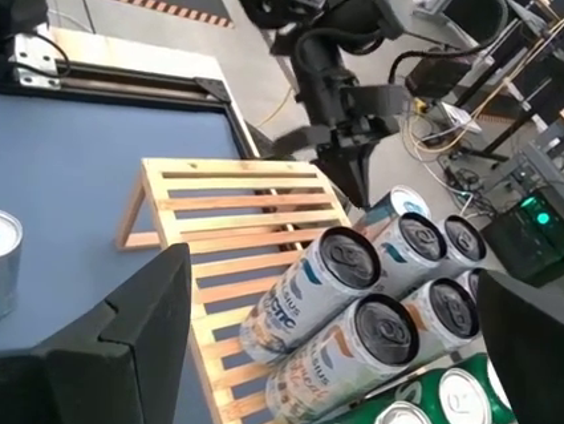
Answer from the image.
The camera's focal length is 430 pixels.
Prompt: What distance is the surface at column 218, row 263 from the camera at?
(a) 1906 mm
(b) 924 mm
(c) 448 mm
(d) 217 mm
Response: c

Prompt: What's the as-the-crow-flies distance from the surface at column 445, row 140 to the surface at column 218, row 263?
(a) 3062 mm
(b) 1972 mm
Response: a

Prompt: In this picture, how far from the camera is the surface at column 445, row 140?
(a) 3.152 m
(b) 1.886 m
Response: a

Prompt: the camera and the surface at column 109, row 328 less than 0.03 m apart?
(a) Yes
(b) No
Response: b

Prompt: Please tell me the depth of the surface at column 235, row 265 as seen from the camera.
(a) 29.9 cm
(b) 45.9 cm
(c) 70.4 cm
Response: b

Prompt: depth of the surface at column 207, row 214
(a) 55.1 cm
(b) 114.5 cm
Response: a

